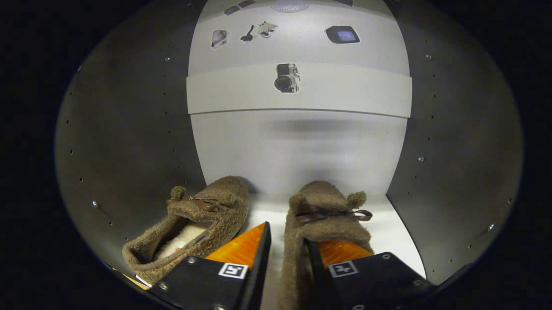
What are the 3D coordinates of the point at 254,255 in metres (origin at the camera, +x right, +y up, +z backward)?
(-0.015, -0.076, -0.086)

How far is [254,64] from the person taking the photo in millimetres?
184

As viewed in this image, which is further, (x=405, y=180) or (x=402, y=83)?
(x=405, y=180)

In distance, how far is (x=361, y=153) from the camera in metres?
0.21

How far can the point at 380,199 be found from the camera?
0.22 meters

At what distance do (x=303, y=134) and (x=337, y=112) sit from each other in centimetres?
5.7

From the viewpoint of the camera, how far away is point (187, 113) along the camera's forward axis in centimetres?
22.5

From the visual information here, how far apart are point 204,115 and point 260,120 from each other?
3.58 inches

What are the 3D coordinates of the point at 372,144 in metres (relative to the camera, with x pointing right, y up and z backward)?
(0.136, 0.017, -0.200)

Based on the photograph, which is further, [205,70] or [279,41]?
[205,70]

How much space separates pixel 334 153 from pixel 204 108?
207mm

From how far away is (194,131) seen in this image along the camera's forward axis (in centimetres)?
24.1

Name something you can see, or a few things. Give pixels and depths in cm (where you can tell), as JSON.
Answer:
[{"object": "ribbon bow", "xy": [321, 214]}, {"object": "white floor", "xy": [395, 234], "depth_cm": 14.7}, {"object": "white back panel", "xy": [297, 150], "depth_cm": 22.6}, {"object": "grey-walled shoe cabinet", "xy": [128, 135]}]

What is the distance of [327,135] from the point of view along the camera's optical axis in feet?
0.68

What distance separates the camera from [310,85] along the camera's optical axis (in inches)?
7.25

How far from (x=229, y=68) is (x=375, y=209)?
32.3 cm

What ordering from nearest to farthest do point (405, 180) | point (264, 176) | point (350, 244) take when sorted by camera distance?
point (350, 244) < point (405, 180) < point (264, 176)

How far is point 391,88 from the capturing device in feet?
0.52
